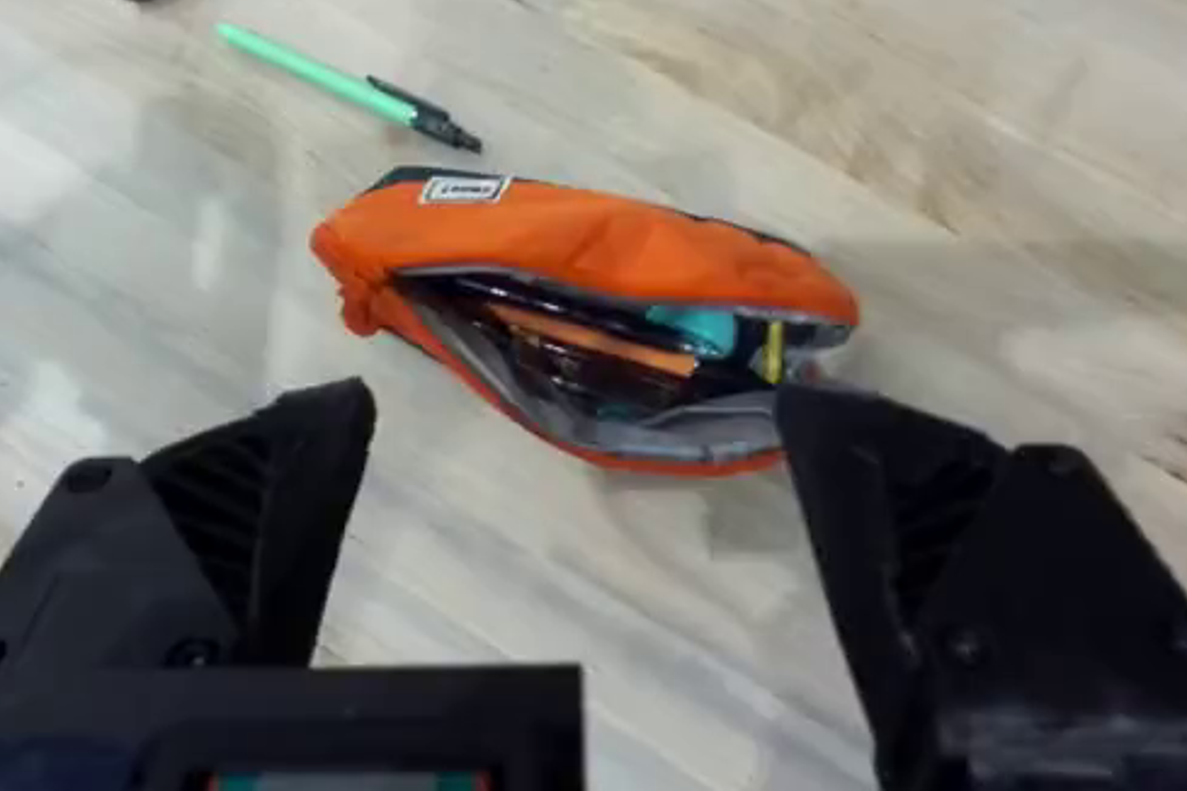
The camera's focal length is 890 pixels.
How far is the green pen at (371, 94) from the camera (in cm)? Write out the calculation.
True span ≈ 14.8 cm
Opposite edges: (218, 24), (479, 143)
Span in the image = sqrt((479 - 218)^2 + (143 - 24)^2) = 287 px
Distance from the camera = focal length * true span / span in the image = 890 * 14.8 / 287 = 45.9 cm
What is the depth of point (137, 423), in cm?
47.5
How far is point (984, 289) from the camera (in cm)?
38.7
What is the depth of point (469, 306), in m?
0.384
